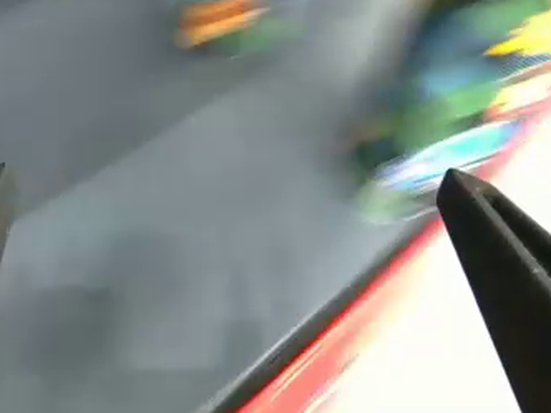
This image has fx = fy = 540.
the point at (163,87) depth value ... 33.8 centimetres
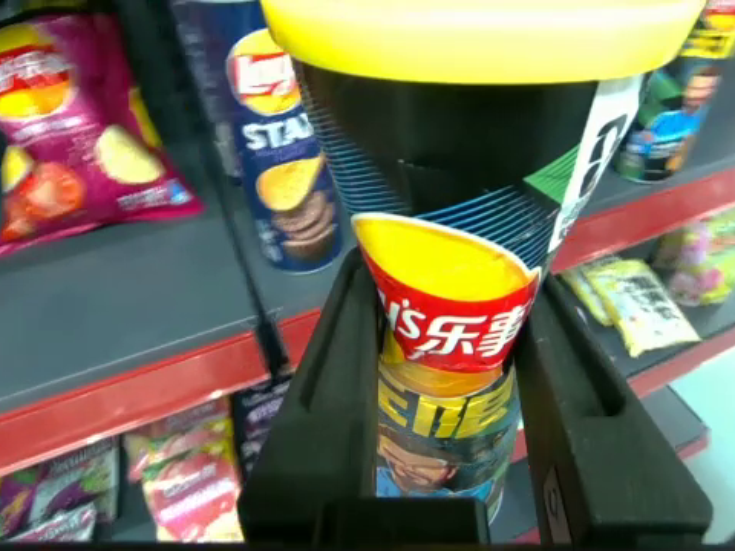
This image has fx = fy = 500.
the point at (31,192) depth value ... 42.2 centimetres
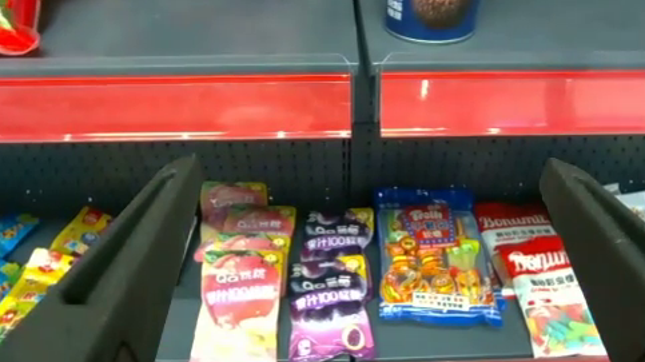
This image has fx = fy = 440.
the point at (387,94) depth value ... 26.9 centimetres
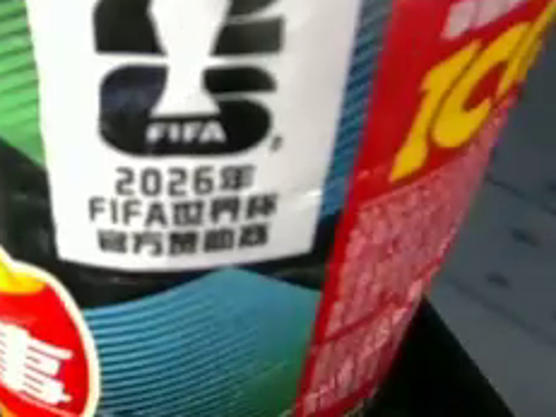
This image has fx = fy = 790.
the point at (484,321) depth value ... 31.2 centimetres
